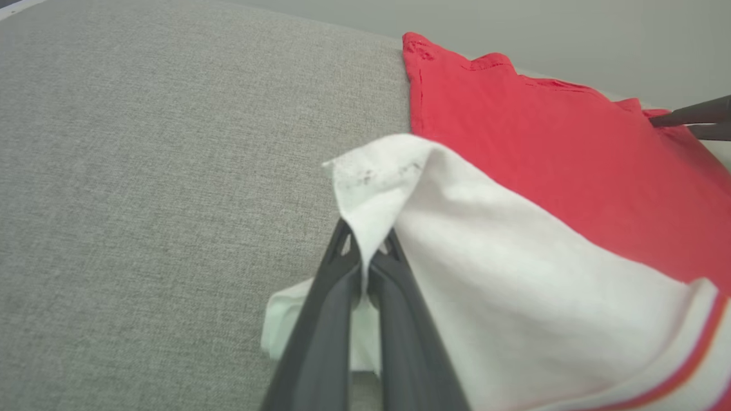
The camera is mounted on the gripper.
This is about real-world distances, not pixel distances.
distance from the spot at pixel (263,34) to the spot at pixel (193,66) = 0.083 metres
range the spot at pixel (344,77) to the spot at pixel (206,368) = 0.222 metres
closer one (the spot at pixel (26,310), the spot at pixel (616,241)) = The spot at pixel (26,310)
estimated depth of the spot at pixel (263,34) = 0.279 metres
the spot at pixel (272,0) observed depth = 0.529 metres
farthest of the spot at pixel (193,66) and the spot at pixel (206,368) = The spot at pixel (193,66)
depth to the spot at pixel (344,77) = 0.256 metres
